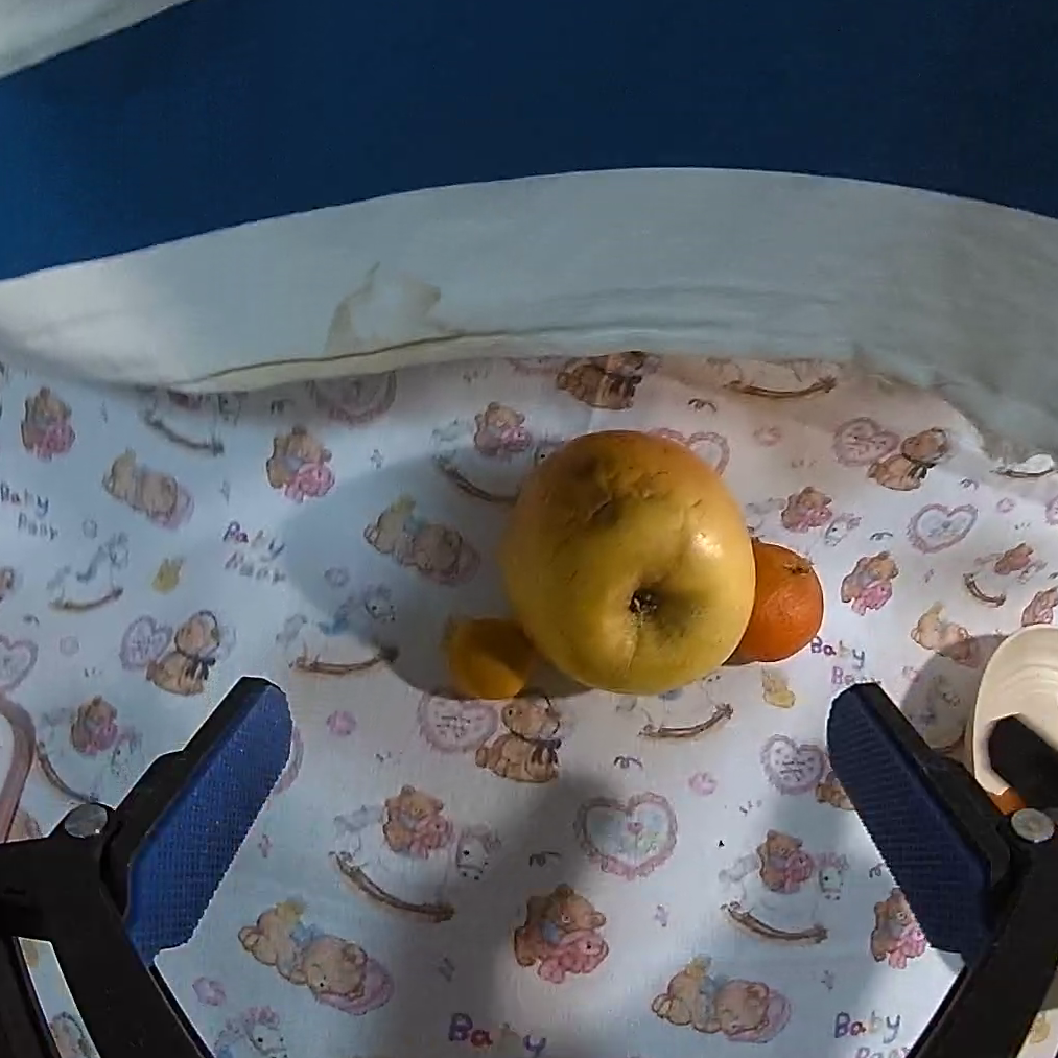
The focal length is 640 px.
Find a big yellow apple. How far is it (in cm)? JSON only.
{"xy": [624, 553], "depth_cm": 18.5}
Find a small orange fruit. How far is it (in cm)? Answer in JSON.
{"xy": [786, 619], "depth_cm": 23.4}
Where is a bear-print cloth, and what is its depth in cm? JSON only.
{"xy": [537, 925], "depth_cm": 17.1}
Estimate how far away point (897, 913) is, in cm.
18.3
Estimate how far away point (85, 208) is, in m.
0.120
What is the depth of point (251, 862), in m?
0.166
